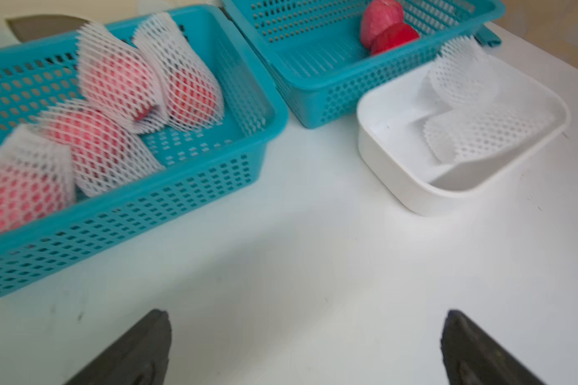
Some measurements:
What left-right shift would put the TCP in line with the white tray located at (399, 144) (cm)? Right by 12.7 centimetres.
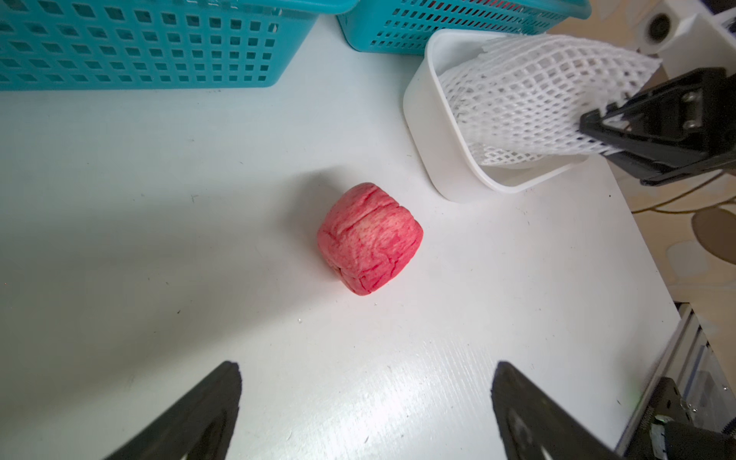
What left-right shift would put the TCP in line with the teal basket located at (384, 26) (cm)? Right by 1.7 centimetres.
